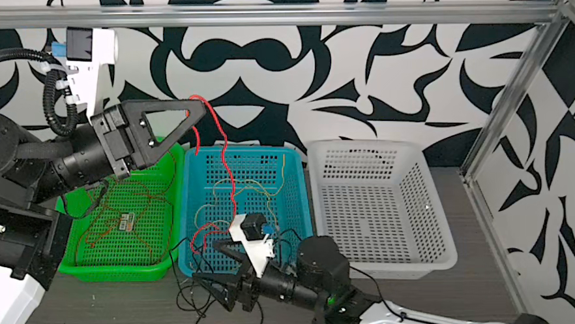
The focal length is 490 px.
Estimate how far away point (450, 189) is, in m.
1.251
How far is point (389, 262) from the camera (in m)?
1.068
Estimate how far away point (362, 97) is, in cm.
113.8
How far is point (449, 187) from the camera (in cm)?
124.9
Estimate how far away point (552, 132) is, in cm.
99.6
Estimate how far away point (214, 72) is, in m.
1.084
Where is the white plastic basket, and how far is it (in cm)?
(379, 208), 116.3 cm
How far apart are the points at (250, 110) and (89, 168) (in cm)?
72.6
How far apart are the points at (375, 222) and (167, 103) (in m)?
0.775
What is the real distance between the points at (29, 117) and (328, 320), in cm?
85.1
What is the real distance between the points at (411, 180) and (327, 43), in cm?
37.4
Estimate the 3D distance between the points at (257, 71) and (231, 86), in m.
0.068
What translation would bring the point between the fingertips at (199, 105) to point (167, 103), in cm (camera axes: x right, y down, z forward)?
-3.2, 0.0, -1.0
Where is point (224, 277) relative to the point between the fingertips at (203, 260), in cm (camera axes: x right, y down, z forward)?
3.2, 2.0, -6.9
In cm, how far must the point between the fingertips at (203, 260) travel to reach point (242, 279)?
9.3
